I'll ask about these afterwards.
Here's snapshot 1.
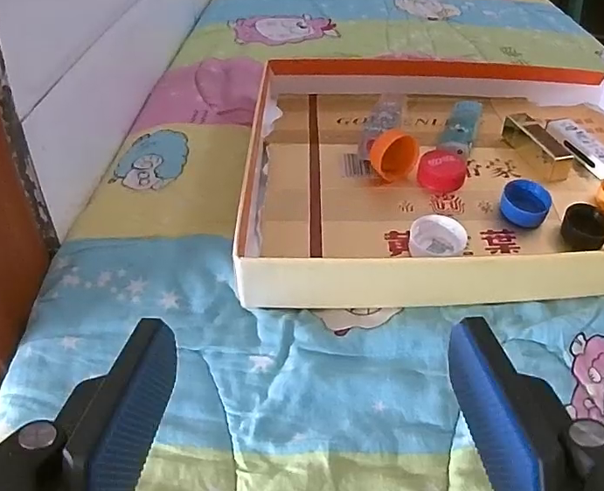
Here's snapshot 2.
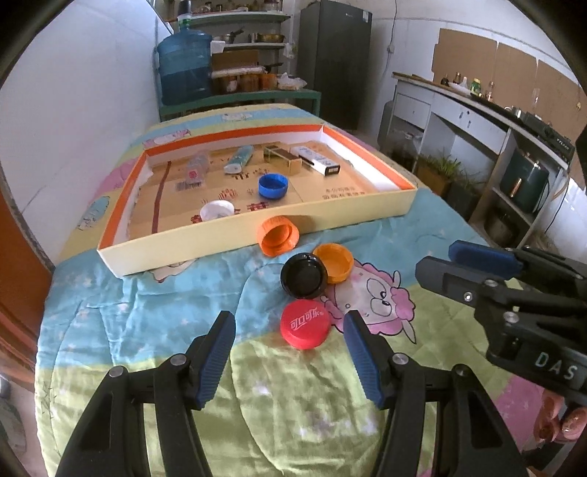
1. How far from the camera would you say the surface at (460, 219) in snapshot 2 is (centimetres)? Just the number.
23.3
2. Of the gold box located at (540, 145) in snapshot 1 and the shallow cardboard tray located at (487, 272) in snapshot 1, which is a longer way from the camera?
gold box
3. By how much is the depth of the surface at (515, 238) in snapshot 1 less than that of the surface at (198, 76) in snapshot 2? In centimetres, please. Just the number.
45.0
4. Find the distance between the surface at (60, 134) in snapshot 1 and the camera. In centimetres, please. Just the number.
29.2
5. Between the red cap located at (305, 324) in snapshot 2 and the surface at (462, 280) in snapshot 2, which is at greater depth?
red cap located at (305, 324) in snapshot 2
